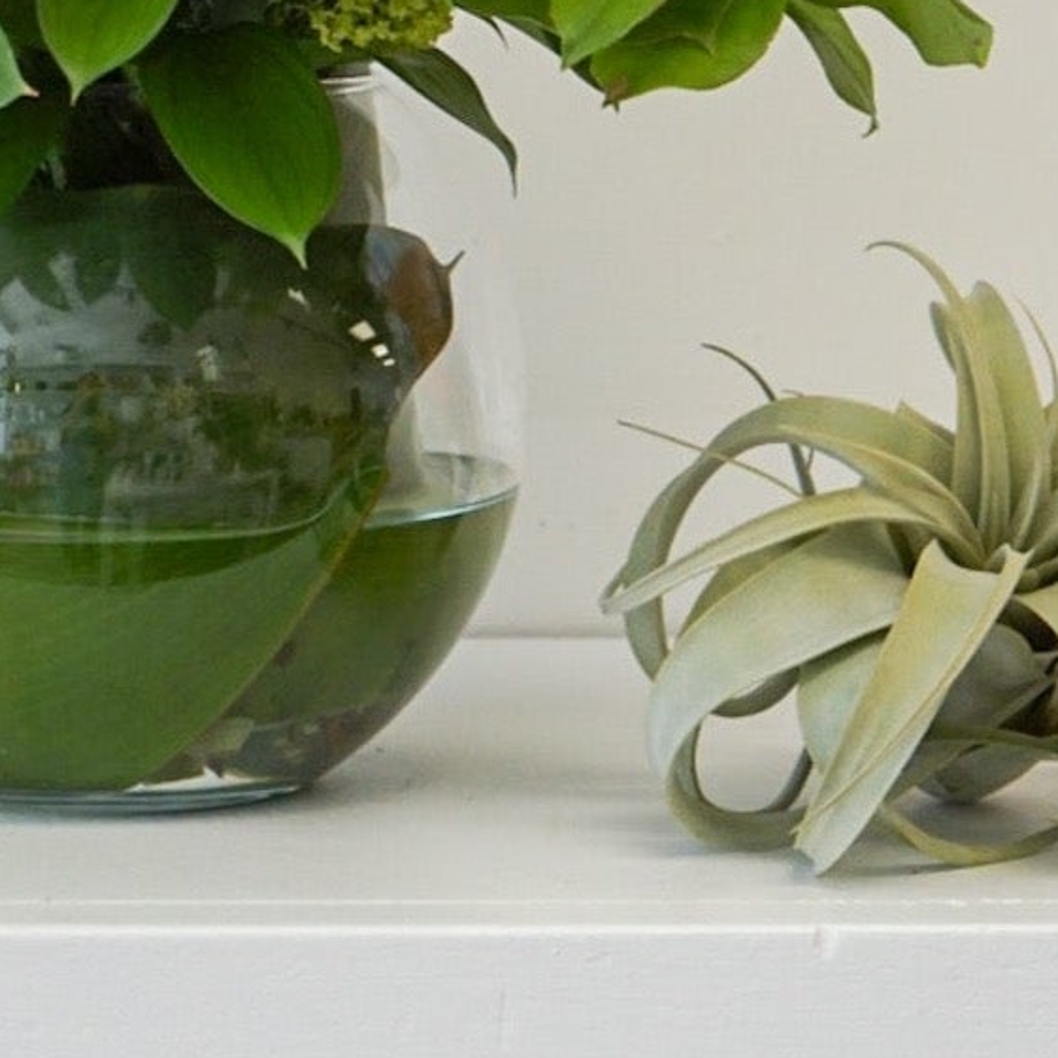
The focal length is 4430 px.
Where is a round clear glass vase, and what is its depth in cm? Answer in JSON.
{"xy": [95, 468], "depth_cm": 78.3}
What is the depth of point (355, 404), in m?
0.802
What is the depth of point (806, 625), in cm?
78.1
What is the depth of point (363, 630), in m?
0.813
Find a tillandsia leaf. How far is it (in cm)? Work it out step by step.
Location: (900, 694)
Opposite edges: (806, 859), (1004, 553)
Apparent size = √((1004 − 806)² + (859 − 553)²) = 364 px
Physical size ≈ 6.3 cm
Distance from the camera = focal length × physical size ÷ apparent size = 4430 × 6.3 ÷ 364 = 76.7 cm
